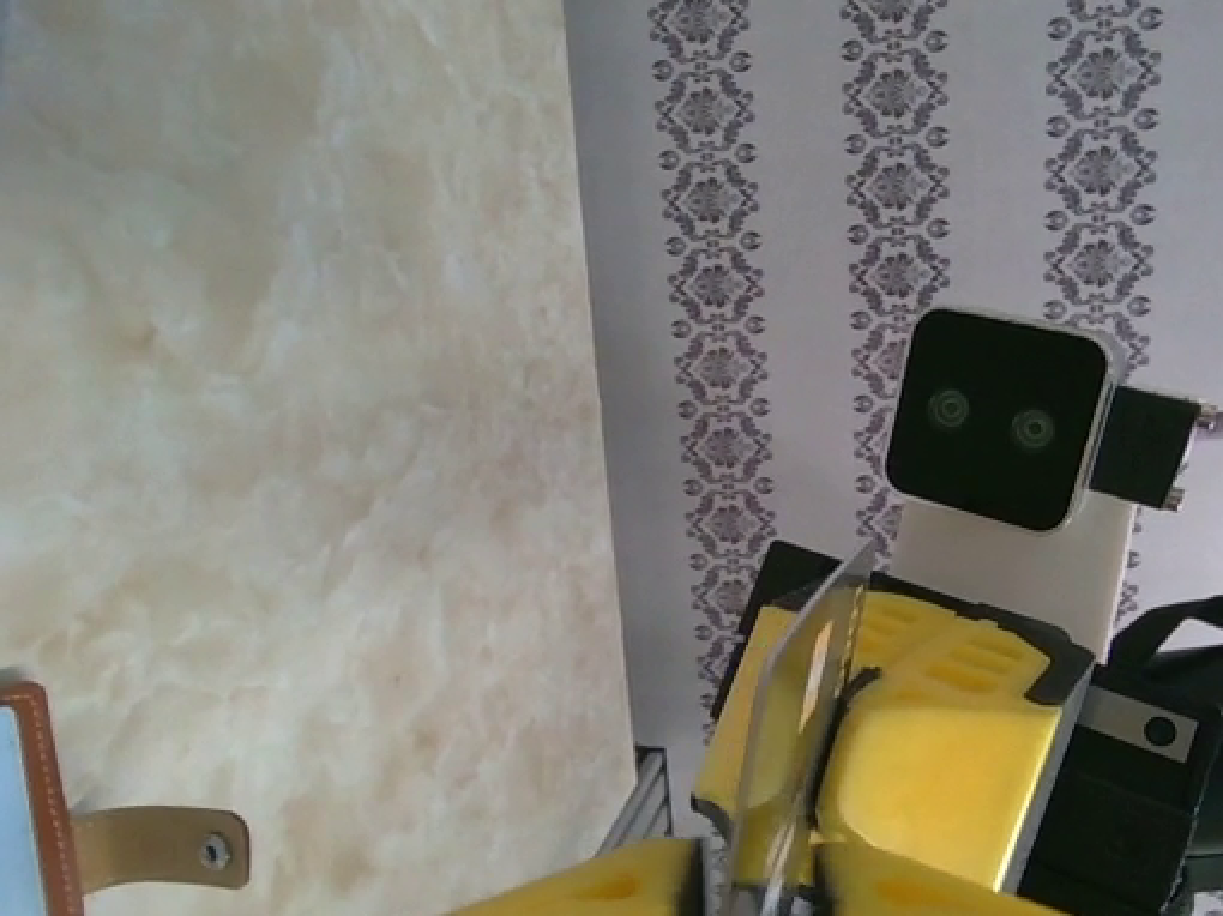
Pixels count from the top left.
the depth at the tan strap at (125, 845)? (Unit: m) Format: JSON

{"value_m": 0.251}

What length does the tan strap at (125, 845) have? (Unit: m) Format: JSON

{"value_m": 0.046}

